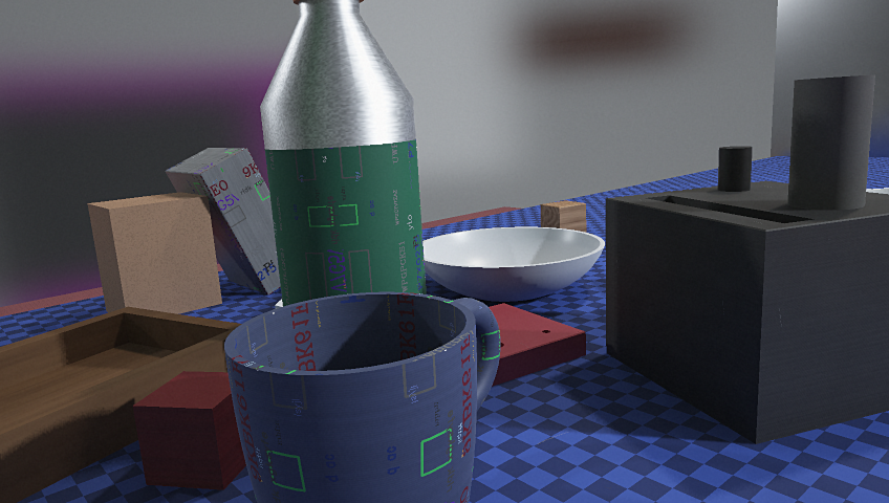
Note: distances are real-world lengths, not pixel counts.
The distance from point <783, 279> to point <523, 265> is 0.17 meters.
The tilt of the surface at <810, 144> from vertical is 0°.
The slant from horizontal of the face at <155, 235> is 90°.
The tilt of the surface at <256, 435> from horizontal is 87°.
